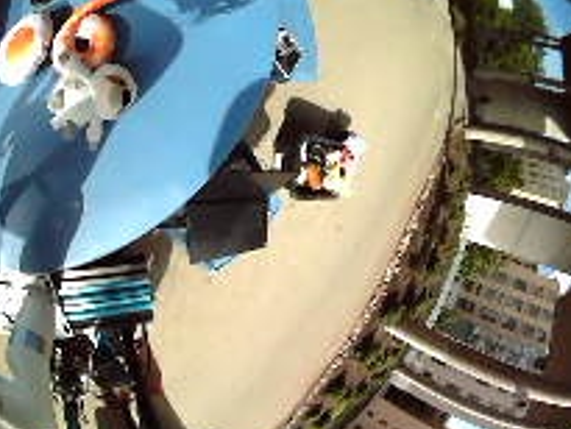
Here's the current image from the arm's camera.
Report the depth value at point (x=149, y=188). Give it in feet. Format: JSON
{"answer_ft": 1.2}
I'd like the distance from the camera to point (x=338, y=332). Give it in feet. Format: JSON
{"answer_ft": 10.5}
From where this photo was taken, how far away is point (x=266, y=349) in feet? Format: JSON
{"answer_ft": 6.6}
Kindly provide the distance between point (x=338, y=332) and point (x=266, y=349). Give it in feet. Format: JSON
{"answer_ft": 5.5}
checking depth order, point (x=399, y=188) or point (x=279, y=360) nearer the camera? Format: JSON
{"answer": "point (x=279, y=360)"}
